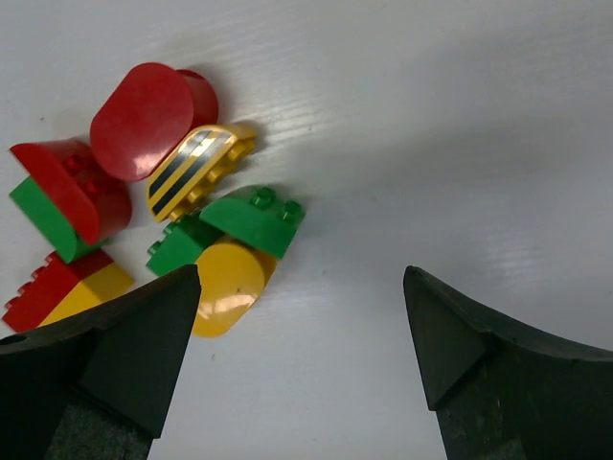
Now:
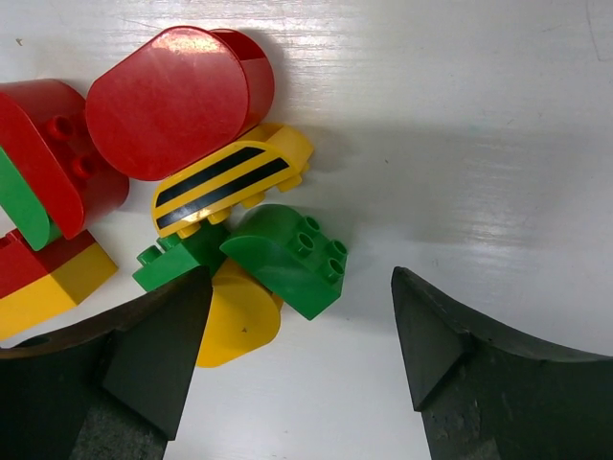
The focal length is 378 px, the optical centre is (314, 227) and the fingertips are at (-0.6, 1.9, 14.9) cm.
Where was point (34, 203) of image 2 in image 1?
[64, 223]
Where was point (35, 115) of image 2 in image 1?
[57, 154]
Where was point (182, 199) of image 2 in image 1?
[166, 185]
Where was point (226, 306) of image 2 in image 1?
[217, 269]
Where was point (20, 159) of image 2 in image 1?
[50, 189]
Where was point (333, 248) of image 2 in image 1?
[289, 204]
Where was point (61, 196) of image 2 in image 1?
[82, 211]
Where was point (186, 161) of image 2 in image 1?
[162, 155]
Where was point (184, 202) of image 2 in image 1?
[168, 187]
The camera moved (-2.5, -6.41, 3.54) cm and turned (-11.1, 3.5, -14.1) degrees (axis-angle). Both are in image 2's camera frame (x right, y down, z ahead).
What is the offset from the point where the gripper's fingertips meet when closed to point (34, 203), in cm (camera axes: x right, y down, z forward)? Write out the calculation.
Same point in image 1: (64, 223)
Lens distortion: small
With the camera's turn undone = (64, 223) rotated by (11.1, -3.5, 14.1) degrees = (38, 78)
Shift in y = 78 - 203 = -125 px
Pixels from centre = 78 - 227 = -149 px
Depth = (focal length · move down - pixels from centre · move ahead) / shift = (378 · (-6.41) - (-149) · 3.54) / (-125) = (-2422.98 - (-527.46)) / (-125) = -1895.52 / (-125) = 15.2 cm
Right of the camera ≈ -11.5 cm
Down from the camera ≈ -1.0 cm
From the fingertips = (right, down, depth) - fingertips = (-11.5, -1.0, 15.2) - (-0.6, 1.9, 14.9) = (-10.9, -2.9, 0.3) cm
Between the fingers? no
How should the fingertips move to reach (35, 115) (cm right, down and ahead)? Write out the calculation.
Same point in image 1: (57, 154)
Lens distortion: small
With the camera's turn undone = (57, 154) rotated by (11.1, -3.5, 14.1) degrees = (38, -4)
Shift in y = -4 - 115 = -119 px
Pixels from centre = -4 - 227 = -231 px
Depth = (focal length · move down - pixels from centre · move ahead) / shift = (378 · (-6.41) - (-231) · 3.54) / (-119) = (-2422.98 - (-817.74)) / (-119) = -1605.24 / (-119) = 13.5 cm
Right of the camera ≈ -10.2 cm
Down from the camera ≈ -4.0 cm
From the fingertips = (right, down, depth) - fingertips = (-10.2, -4.0, 13.5) - (-0.6, 1.9, 14.9) = (-9.6, -5.9, -1.4) cm
Between the fingers? no
